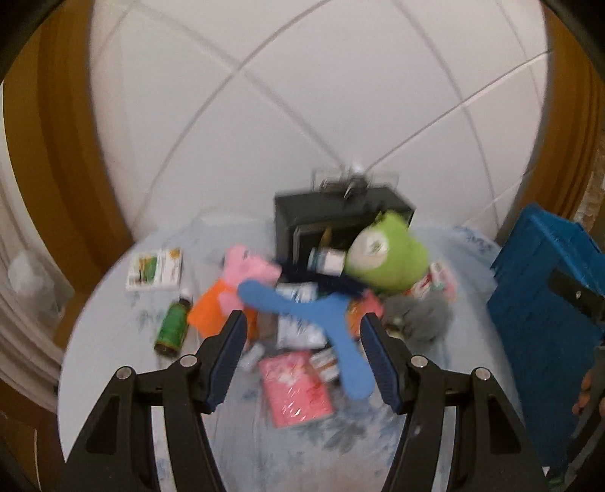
1. The black box at column 340, row 216 or the green plush toy at column 390, row 257, farther from camera?
The black box.
2. 7 in: is the green bottle at column 172, row 326 farther than that from the camera?
Yep.
3. In this picture, how far from the camera is the pink packet at column 295, row 386? Give it in inches.
12.3 in.
4. From the camera's point of view, is the white carton at column 155, row 269 more than 9 in away?
Yep.
5. Between the point at column 227, row 163 and the blue three-armed toy at column 321, row 318, which is further from where the shot was taken?
The point at column 227, row 163.
6. Which of the point at column 292, row 92 or the point at column 188, row 270 is the shorter distance from the camera?
The point at column 292, row 92.
7. Which one's further back, the point at column 322, row 444 or the point at column 246, row 98?
The point at column 246, row 98.
